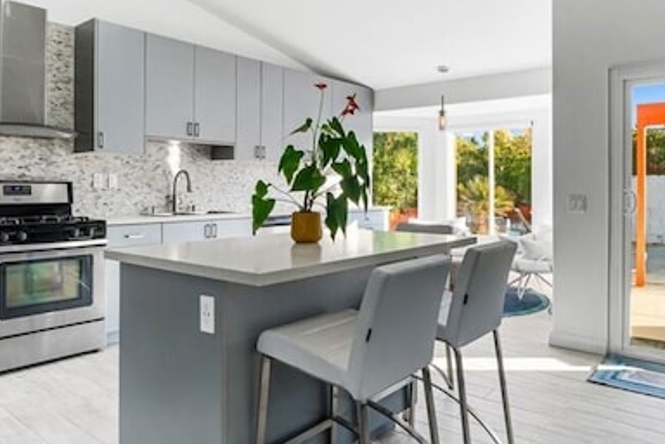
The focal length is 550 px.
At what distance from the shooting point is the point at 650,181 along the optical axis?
3.53 metres

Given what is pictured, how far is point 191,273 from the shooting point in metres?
1.80

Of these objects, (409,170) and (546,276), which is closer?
(546,276)

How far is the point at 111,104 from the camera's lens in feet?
14.2

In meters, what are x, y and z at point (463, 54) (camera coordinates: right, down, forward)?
(1.31, -1.67, 5.26)

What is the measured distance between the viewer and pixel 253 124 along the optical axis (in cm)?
535

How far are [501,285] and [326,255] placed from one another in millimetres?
793

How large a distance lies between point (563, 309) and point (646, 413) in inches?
43.8

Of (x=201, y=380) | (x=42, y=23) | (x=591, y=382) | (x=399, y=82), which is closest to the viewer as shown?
(x=201, y=380)

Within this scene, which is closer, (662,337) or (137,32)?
(662,337)

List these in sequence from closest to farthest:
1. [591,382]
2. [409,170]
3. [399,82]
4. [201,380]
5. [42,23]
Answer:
[201,380]
[591,382]
[42,23]
[399,82]
[409,170]

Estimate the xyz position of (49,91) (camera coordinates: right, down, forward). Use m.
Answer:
(-2.20, -1.04, 4.40)

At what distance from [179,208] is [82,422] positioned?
2.55m

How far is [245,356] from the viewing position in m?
1.92

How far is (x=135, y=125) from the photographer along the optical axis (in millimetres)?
4474

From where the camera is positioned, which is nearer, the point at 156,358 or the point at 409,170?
the point at 156,358

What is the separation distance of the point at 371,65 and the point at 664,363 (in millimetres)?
3963

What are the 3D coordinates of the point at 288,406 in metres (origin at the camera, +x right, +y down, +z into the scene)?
(-0.16, 0.68, 2.11)

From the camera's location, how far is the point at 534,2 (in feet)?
13.6

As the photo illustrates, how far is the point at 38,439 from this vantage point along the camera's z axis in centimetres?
270

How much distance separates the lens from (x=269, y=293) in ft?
6.60

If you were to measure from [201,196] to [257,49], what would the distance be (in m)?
1.64

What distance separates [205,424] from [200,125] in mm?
3426
